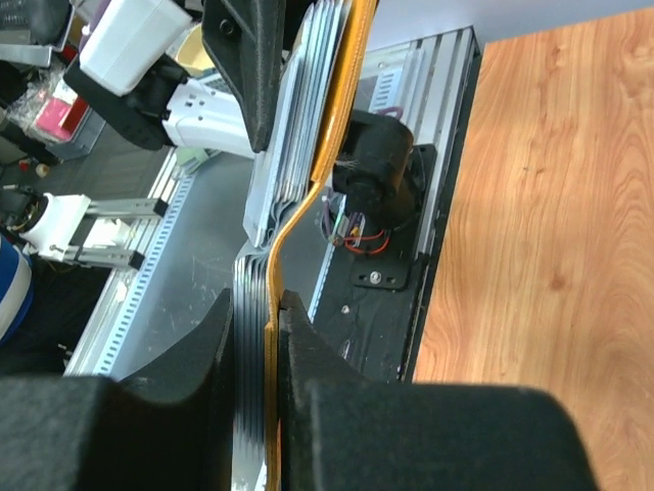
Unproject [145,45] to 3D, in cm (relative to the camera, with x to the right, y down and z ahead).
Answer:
(-15.6, -17.2, 36.1)

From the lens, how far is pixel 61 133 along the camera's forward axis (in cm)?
293.9

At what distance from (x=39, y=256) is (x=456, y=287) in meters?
0.921

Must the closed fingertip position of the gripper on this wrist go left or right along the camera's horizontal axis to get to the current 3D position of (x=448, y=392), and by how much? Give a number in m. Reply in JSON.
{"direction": "right", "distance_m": 0.031}

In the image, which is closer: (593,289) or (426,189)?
(593,289)

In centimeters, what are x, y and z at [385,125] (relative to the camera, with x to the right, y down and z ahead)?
(5.7, -11.8, 44.1)

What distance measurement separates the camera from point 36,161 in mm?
3356

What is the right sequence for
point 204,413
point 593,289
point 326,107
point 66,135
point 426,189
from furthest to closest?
point 66,135
point 426,189
point 593,289
point 326,107
point 204,413

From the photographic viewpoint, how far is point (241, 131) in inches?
17.58

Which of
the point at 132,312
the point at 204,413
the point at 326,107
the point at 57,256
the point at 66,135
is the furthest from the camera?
the point at 66,135

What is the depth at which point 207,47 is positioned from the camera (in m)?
0.173

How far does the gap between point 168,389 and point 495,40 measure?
0.709 meters

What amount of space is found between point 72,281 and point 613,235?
1004 mm

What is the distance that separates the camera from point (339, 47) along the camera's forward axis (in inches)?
5.44

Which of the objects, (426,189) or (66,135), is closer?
(426,189)

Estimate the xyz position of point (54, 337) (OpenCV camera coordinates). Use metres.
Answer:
(-0.615, 0.207, 0.931)

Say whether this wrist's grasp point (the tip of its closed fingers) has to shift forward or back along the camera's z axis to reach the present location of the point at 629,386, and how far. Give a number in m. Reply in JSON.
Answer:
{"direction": "forward", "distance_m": 0.225}

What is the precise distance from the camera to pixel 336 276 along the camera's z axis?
0.549 meters

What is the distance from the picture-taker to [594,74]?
52.0 centimetres

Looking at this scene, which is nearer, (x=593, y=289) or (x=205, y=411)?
(x=205, y=411)

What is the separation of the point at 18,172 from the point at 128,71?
409.2 centimetres

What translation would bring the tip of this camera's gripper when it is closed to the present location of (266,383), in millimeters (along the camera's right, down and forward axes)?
(5, 18, -32)

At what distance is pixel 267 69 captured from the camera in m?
0.147

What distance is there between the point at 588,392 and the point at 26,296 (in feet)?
3.349

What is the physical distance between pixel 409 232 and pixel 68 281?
818mm

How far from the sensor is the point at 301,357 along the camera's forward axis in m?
0.089

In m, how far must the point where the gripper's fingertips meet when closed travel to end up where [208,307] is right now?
0.513
